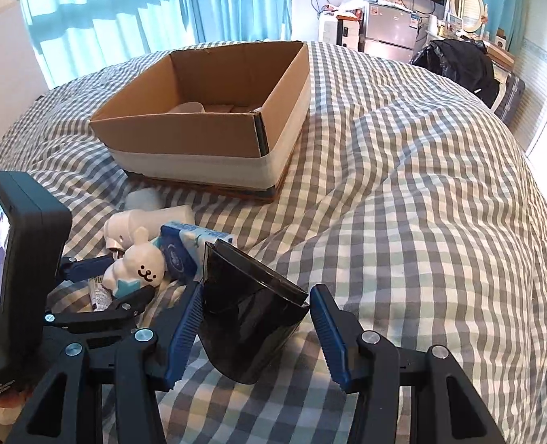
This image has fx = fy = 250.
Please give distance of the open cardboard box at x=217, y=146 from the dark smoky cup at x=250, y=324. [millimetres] approximately 149 mm
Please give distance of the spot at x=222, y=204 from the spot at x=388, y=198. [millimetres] approximately 168 mm
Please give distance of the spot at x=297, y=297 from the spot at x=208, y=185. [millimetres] approximately 186 mm
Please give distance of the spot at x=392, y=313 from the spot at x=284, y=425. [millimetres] approximately 83 mm
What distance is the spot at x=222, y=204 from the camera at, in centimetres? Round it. approximately 26 cm
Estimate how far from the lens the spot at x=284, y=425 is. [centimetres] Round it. approximately 8 cm
